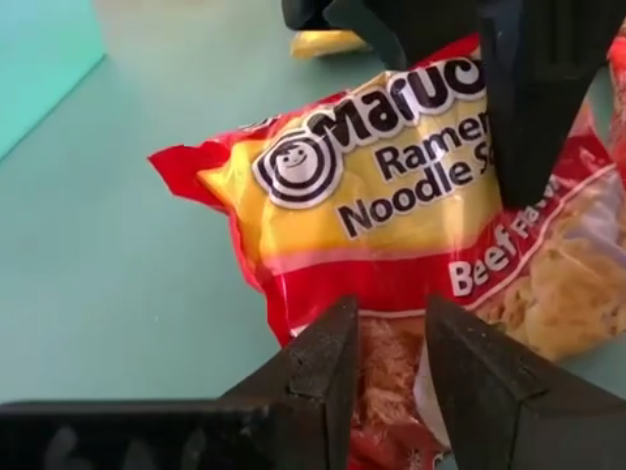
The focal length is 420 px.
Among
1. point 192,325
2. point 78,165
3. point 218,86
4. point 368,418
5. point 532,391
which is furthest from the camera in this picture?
point 218,86

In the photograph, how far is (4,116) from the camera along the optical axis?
9.50 inches

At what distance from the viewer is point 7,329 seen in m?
0.17

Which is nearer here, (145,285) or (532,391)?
(532,391)

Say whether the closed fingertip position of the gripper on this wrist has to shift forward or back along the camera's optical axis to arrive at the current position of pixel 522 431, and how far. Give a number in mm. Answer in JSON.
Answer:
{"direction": "back", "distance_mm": 53}

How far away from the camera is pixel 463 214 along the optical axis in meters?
0.11

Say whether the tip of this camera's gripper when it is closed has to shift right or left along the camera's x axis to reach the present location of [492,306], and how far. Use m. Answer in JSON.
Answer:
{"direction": "right", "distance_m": 0.027}

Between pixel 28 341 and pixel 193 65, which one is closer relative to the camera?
pixel 28 341

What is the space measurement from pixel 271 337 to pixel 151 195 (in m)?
0.10

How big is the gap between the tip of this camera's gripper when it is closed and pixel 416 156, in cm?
4.1

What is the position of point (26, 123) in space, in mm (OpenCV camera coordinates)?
(-162, -63, 256)

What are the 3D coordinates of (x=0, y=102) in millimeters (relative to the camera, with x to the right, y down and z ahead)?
(-163, -70, 238)

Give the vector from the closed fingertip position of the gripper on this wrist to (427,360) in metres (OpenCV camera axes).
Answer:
(0.009, 0.013, 0.000)

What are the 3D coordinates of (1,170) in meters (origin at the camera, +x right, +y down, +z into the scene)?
(-0.162, -0.034, 0.237)

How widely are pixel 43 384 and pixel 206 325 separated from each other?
5.8 centimetres

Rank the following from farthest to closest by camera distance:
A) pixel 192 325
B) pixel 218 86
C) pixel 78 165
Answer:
pixel 218 86 > pixel 78 165 > pixel 192 325

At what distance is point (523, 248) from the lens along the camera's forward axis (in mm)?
112

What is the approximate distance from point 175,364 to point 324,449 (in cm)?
11.0

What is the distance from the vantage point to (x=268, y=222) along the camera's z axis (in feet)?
0.35

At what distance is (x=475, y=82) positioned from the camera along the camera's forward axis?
0.11 metres

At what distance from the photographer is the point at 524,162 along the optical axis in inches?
4.16

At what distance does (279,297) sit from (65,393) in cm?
9.8

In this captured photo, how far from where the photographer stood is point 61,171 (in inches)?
9.13

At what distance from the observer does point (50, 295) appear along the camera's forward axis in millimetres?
181

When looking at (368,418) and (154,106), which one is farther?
(154,106)

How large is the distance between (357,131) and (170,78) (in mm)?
217

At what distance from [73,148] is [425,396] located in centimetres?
22.9
